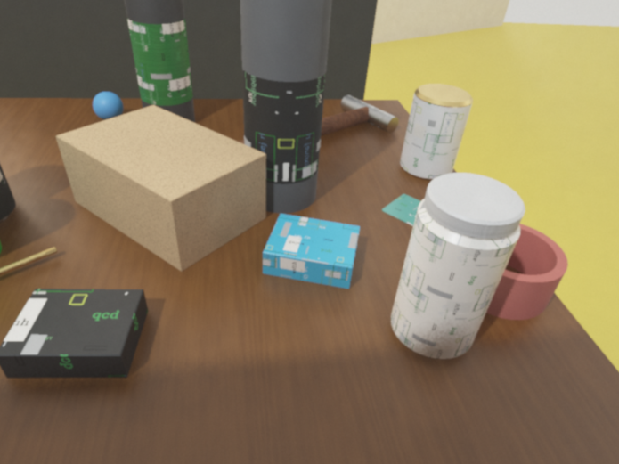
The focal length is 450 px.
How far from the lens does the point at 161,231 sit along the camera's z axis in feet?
1.421

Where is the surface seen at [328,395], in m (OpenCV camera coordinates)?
(0.014, 0.126, 0.345)

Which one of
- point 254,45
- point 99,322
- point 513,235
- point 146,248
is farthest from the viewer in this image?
point 146,248

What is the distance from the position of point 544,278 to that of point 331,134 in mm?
418

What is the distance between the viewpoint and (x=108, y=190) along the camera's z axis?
1.521 feet

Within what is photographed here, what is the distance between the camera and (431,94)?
575 mm

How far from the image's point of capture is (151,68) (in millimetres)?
639

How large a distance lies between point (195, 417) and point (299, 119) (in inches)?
11.80

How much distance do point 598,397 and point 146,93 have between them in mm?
652

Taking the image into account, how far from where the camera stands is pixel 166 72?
645mm

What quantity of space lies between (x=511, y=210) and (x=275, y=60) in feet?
0.847

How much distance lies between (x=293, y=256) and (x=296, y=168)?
11.9 cm

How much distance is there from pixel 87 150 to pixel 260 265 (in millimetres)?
208

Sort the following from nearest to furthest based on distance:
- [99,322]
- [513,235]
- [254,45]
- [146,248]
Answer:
[513,235] → [99,322] → [254,45] → [146,248]

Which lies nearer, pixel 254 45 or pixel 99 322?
pixel 99 322

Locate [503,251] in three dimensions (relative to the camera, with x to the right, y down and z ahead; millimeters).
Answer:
(133, 13, 309)

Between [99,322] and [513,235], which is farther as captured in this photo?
[99,322]

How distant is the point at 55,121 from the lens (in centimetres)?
69.8

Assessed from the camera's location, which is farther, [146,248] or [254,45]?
[146,248]

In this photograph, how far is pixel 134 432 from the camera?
31.3 centimetres

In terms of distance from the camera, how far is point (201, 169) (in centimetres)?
44.4

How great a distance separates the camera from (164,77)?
648 mm

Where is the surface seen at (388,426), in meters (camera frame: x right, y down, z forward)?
(0.058, 0.142, 0.328)
